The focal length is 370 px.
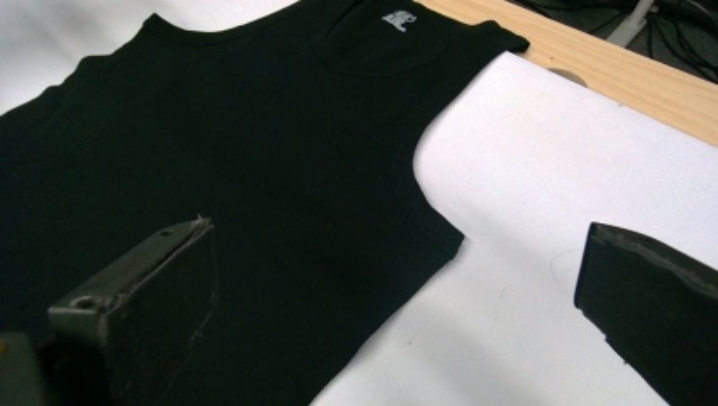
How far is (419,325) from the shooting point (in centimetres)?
20.8

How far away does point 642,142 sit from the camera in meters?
0.260

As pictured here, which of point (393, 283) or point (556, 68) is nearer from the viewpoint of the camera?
point (393, 283)

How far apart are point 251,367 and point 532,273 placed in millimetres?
170

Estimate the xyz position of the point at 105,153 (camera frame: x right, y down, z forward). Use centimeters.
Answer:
(-19.7, -3.9, 28.5)

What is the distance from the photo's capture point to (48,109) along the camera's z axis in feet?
1.048

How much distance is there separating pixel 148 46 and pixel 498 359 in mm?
399

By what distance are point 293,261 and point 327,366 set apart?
6.5 cm

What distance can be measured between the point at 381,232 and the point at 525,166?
11.4 cm

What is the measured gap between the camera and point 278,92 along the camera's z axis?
307mm

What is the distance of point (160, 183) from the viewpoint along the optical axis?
0.267 metres

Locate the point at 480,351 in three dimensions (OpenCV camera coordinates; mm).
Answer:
(66, 80, 199)

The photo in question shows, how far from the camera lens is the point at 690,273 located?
6.7 cm

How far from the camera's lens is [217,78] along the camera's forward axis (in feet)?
1.053

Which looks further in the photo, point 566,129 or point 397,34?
point 397,34

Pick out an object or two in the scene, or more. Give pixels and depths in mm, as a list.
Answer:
- small label [398, 19]: 351 mm

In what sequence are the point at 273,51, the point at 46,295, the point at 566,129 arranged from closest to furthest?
the point at 46,295
the point at 566,129
the point at 273,51

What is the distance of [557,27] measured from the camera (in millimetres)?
369
